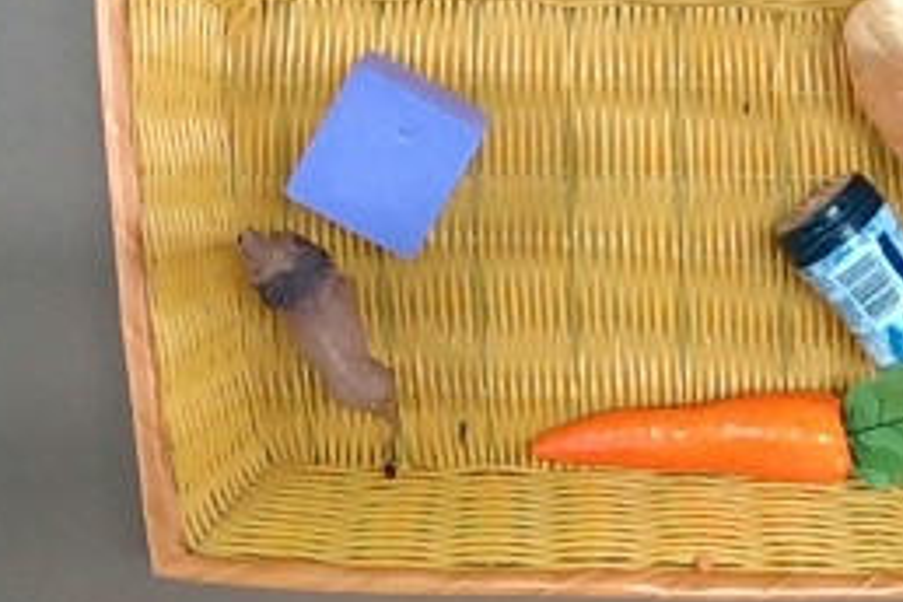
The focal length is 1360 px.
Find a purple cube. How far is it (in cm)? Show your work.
Location: (390, 155)
Edge pixels: (349, 228), (427, 83)
Span in the image = sqrt((427 - 349)**2 + (228 - 83)**2) = 165 px
Actual span ~ 6.7 cm
Depth = focal length * actual span / span in the image = 1360 * 6.7 / 165 = 55.2 cm
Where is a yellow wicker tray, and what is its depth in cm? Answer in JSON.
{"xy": [645, 50], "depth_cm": 60.0}
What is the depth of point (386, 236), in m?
0.56
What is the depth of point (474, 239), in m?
0.61
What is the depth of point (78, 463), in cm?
63.8
